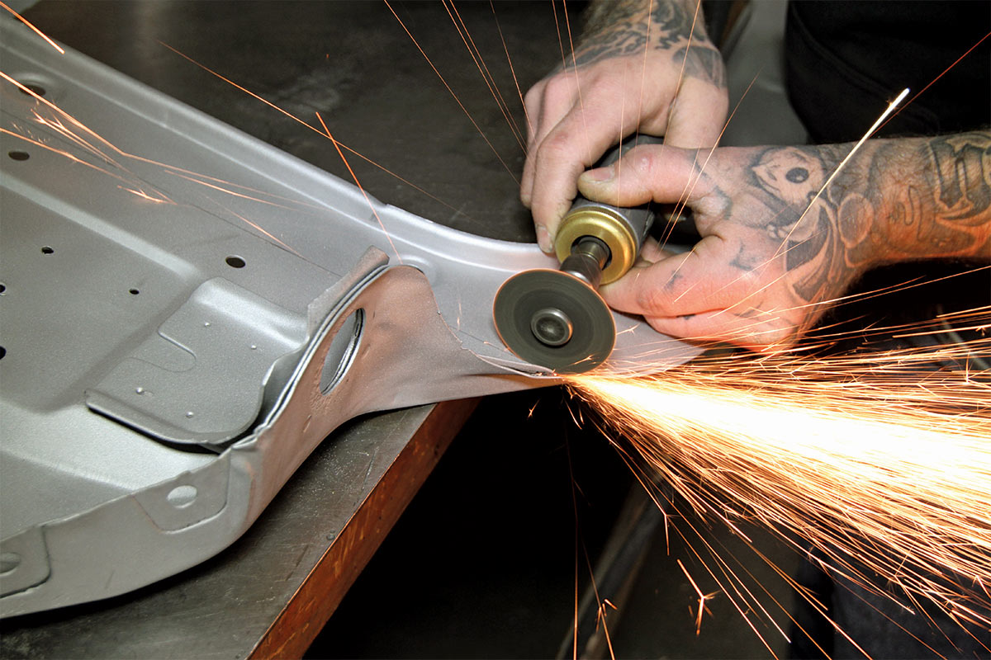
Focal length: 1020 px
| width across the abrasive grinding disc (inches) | 3.0 |
